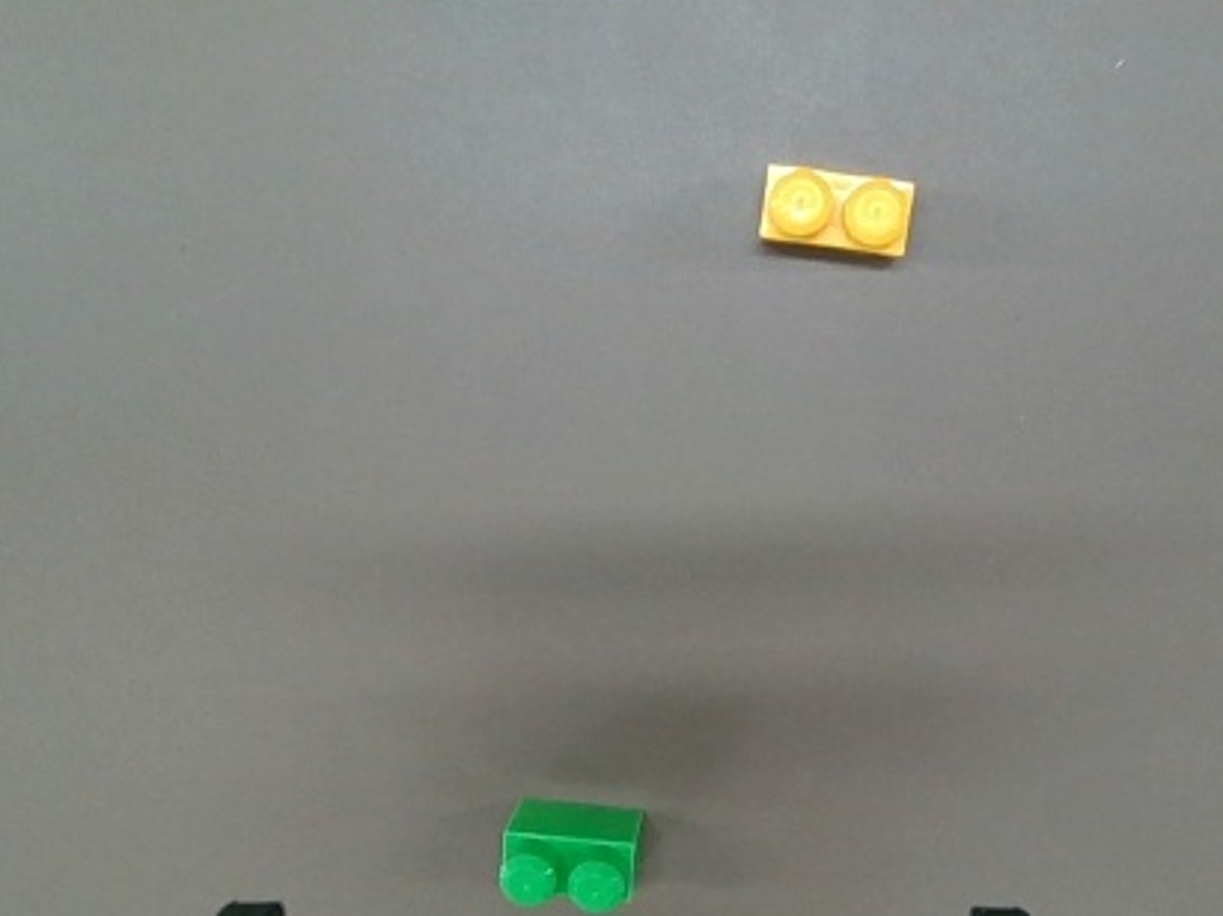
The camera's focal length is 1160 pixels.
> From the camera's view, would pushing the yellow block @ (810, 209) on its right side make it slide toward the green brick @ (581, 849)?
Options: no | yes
yes
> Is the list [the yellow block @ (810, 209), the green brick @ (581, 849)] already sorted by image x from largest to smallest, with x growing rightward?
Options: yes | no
yes
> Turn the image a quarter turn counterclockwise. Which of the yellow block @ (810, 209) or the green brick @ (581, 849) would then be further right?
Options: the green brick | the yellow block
the green brick
